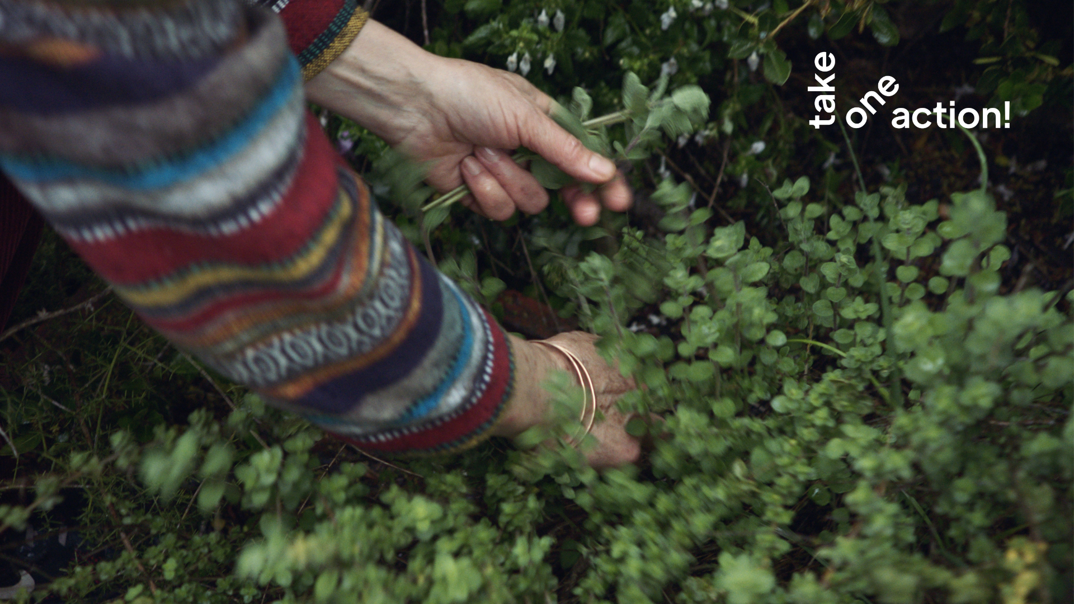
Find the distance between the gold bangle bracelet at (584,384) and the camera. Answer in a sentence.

The camera is separated from the gold bangle bracelet at (584,384) by 443 mm.

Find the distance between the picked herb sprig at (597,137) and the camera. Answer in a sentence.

The camera is separated from the picked herb sprig at (597,137) by 480 mm.

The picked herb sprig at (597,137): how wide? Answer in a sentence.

The picked herb sprig at (597,137) is roughly 41 mm across.

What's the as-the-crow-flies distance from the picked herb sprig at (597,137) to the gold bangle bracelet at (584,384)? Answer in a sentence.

The estimated distance from the gold bangle bracelet at (584,384) to the picked herb sprig at (597,137) is 143 mm.

